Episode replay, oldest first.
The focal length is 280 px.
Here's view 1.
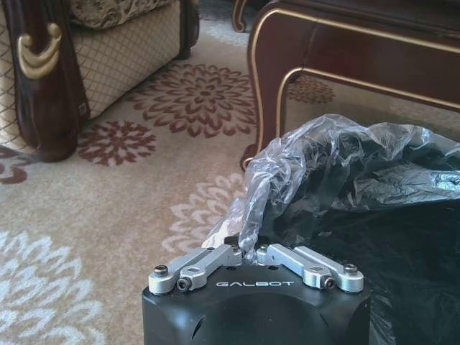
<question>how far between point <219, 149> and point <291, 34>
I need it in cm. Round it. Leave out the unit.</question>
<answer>39</answer>
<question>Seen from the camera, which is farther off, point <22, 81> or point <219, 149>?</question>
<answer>point <219, 149></answer>
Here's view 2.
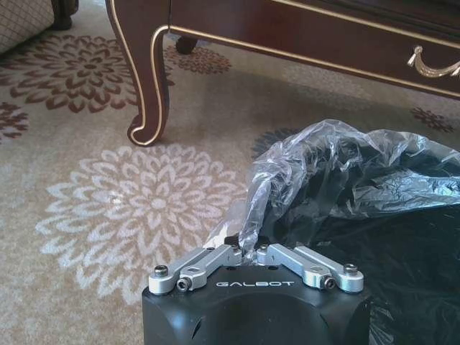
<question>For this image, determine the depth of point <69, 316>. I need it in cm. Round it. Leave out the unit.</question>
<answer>43</answer>
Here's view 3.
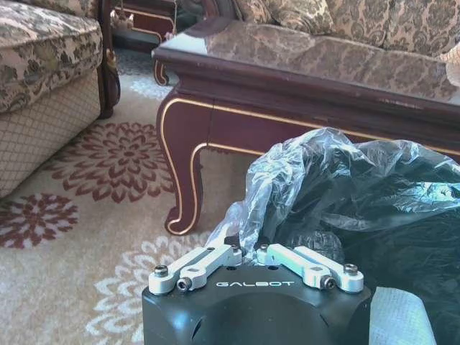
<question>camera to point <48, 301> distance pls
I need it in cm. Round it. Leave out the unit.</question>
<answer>60</answer>
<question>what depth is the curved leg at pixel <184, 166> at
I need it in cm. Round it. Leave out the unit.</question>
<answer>69</answer>
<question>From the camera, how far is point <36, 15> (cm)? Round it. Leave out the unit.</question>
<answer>80</answer>
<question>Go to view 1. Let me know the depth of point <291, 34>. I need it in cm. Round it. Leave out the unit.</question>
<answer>53</answer>
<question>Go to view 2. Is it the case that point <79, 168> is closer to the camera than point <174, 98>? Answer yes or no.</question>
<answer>yes</answer>
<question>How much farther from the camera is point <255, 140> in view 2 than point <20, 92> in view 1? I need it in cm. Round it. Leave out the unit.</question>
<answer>33</answer>
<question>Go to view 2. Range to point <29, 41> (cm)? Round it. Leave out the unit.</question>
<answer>102</answer>
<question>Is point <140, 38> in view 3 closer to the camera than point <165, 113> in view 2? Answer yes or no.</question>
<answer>no</answer>
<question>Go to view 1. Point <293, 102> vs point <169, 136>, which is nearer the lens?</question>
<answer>point <169, 136></answer>
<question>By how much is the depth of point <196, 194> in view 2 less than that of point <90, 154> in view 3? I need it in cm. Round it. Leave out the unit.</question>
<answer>40</answer>
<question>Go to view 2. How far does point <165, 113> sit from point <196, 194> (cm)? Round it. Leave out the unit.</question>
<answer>21</answer>
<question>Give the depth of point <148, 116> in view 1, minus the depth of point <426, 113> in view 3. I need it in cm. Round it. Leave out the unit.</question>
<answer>37</answer>
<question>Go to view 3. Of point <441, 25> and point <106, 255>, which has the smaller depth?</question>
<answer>point <106, 255></answer>
